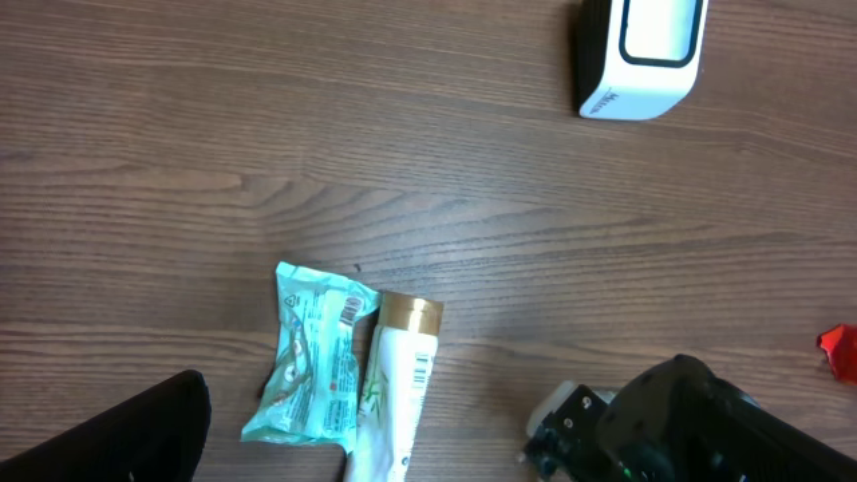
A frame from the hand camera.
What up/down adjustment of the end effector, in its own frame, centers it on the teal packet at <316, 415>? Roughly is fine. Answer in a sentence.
The gripper's vertical error to the teal packet at <316, 415>, expressed in its own frame, is 0.17 m down.
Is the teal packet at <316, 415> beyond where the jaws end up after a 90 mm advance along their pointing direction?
Yes
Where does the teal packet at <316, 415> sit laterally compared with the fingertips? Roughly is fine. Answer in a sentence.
Seen from the wrist camera, the teal packet at <316, 415> is offset from the fingertips by 0.08 m left.
